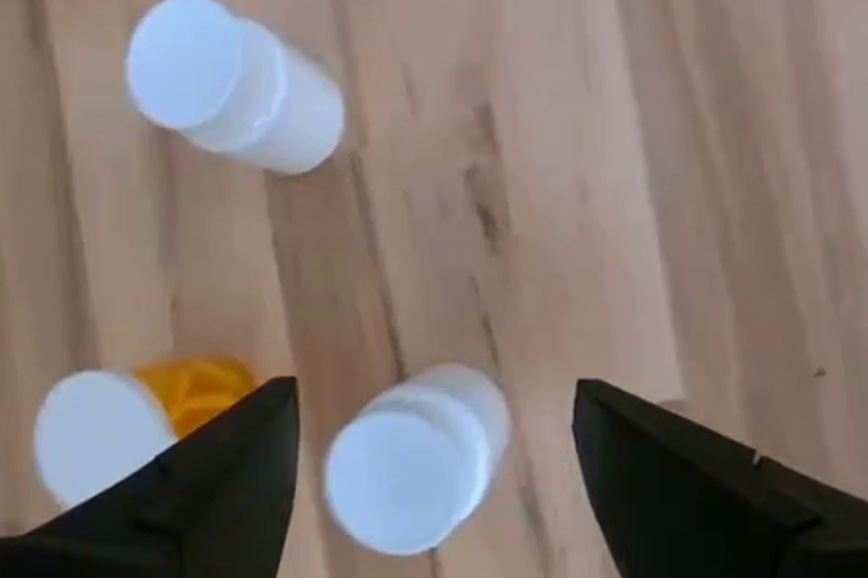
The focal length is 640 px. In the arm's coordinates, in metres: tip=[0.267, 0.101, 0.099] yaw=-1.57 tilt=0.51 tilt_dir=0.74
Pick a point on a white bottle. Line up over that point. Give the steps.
White bottle: at (414, 459)
Where the gripper would land: (530, 351)
Error right in the picture ≈ -0.019 m
Error up in the picture ≈ -0.022 m
Picture right, in the arm's axes = (cos(yaw), sin(yaw)) = (cos(-1.57), sin(-1.57)) = (0.001, -1.000)
Picture up, in the arm's axes = (-sin(yaw), cos(yaw)) = (1.000, 0.001)
Move = error right × picture right + error up × picture up = -0.019 × (0.001, -1.000) + (-0.022) × (1.000, 0.001) = (-0.022, 0.019) m
Target = tip + move = (0.267, 0.101) + (-0.022, 0.019) = (0.245, 0.120) m
Distance to move = √((-0.022)² + 0.019²) = 0.029 m
Already lined up (within 0.02 m)? 0.029 ≥ 0.02, so no
